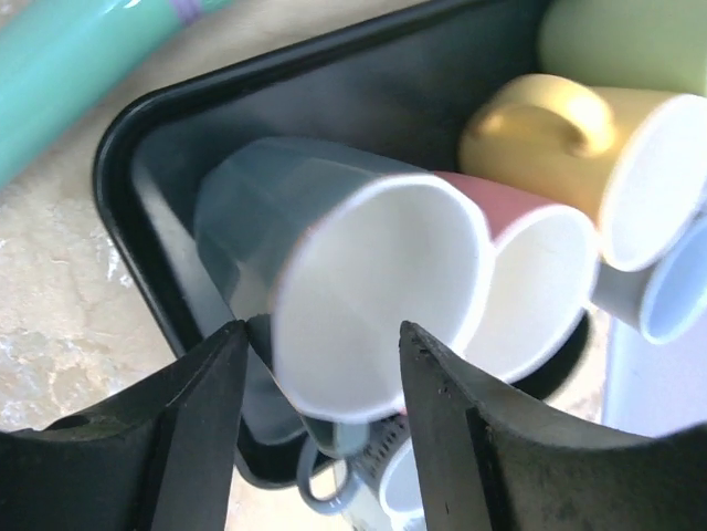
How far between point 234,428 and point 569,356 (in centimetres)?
22.8

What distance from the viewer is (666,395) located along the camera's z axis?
0.512m

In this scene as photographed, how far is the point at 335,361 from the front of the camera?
5.93 inches

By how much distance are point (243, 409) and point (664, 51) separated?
0.278m

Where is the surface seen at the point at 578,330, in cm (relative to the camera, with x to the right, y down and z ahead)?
(12.7, 3.7, 27.8)

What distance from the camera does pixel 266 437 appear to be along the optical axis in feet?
0.980

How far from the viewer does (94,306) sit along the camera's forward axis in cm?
21.2

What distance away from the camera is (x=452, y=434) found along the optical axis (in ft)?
0.294

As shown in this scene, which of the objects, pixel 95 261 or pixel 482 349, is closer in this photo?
pixel 95 261

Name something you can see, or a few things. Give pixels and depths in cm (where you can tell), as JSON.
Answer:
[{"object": "green mug", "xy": [635, 44], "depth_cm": 23.0}, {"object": "pink mug", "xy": [535, 277], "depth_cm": 22.3}, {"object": "black tray", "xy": [148, 144], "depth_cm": 19.6}, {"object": "pale blue mug", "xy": [669, 288]}, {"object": "yellow mug", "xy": [535, 133], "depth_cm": 23.3}]

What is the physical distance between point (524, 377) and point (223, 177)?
0.215 meters

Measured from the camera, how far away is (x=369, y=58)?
9.18 inches

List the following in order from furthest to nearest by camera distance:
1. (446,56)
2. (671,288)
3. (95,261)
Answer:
1. (671,288)
2. (446,56)
3. (95,261)

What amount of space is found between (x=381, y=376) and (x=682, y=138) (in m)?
0.172

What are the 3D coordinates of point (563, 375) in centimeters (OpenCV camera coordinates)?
(12.4, 6.5, 28.9)

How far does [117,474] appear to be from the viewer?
2.17 inches

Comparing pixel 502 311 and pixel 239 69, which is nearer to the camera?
pixel 239 69

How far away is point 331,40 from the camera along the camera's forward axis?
19.6cm
